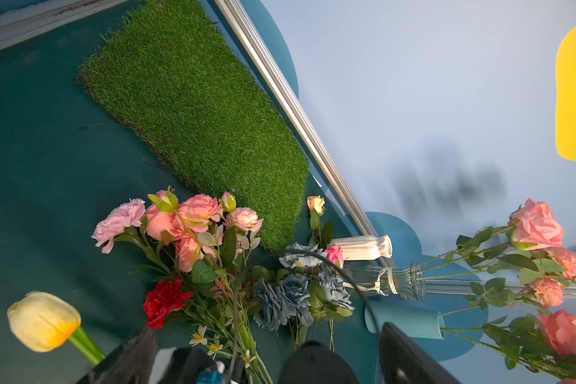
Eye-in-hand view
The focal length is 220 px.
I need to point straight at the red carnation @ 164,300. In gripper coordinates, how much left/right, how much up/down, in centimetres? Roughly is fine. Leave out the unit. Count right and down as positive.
[-13, 15]
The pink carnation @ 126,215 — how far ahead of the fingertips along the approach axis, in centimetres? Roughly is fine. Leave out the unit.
17
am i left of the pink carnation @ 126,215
No.
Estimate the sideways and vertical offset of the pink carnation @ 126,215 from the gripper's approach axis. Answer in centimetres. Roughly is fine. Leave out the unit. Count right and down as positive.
[-17, 5]
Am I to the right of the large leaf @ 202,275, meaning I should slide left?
Yes.
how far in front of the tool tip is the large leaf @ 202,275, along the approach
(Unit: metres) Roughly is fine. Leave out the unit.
0.16
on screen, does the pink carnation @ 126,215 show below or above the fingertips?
Above.
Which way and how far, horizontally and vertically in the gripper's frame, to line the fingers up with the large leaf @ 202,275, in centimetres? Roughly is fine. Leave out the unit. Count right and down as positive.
[-8, 13]
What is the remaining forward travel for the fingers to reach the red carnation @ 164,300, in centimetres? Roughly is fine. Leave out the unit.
14
